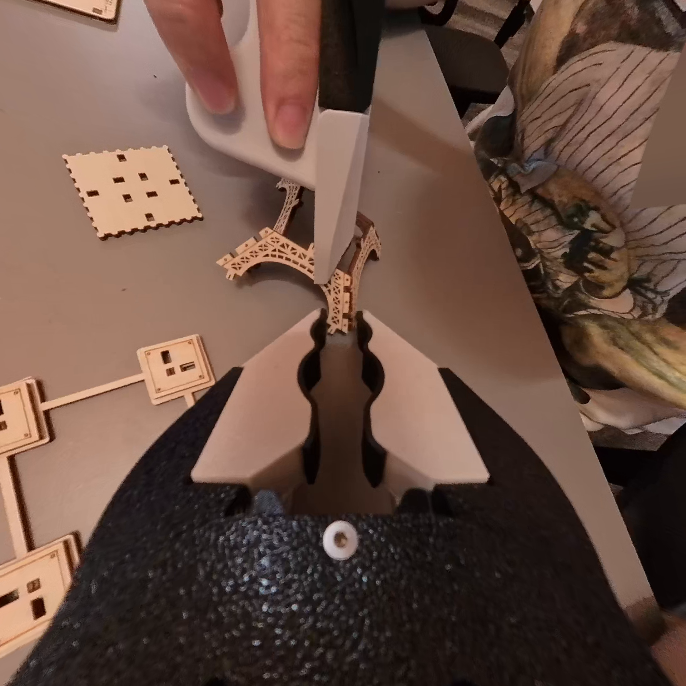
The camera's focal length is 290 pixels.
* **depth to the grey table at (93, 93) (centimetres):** 15.3
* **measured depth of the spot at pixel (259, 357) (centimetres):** 10.3
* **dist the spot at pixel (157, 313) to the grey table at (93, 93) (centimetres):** 13.0
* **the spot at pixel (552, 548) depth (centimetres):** 5.3
